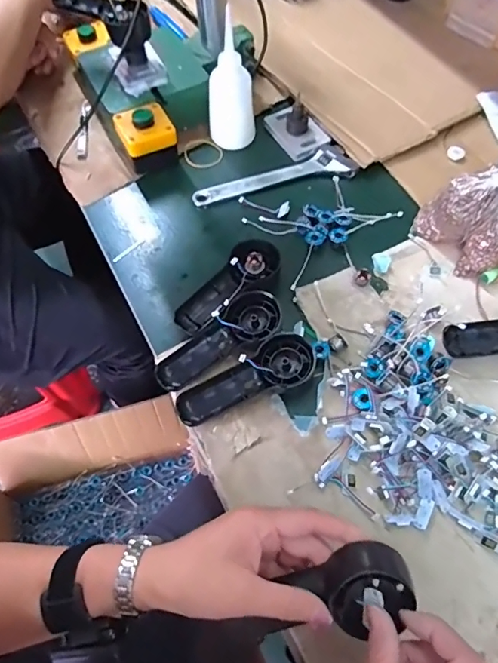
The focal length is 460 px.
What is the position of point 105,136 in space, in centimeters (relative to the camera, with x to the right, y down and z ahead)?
(-21.6, -28.9, 73.2)

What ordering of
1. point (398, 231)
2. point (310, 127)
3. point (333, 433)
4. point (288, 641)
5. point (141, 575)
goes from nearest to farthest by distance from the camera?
point (141, 575), point (288, 641), point (333, 433), point (398, 231), point (310, 127)

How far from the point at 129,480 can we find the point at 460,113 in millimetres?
889

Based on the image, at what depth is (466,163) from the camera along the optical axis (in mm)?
686

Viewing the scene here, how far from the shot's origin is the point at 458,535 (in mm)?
409

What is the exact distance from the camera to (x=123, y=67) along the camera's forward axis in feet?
2.314

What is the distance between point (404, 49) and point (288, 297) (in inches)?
22.40

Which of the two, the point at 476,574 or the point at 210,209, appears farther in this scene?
the point at 210,209

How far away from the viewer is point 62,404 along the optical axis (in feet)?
3.925

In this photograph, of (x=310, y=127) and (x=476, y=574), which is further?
(x=310, y=127)

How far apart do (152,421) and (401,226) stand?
1.995 ft

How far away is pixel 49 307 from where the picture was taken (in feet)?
2.568

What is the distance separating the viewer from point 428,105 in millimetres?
762

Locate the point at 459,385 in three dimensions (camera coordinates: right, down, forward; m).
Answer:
(0.225, 0.060, 0.488)

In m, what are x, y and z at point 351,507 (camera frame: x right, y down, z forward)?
(0.099, 0.170, 0.425)

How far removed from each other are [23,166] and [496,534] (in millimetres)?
1039

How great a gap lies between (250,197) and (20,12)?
0.406 metres

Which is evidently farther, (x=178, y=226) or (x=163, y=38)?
(x=163, y=38)

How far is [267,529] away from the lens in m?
0.310

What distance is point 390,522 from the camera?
16.15 inches

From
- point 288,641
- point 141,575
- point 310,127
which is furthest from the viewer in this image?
point 310,127

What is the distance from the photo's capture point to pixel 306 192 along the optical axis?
660mm

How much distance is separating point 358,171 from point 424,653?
576 millimetres
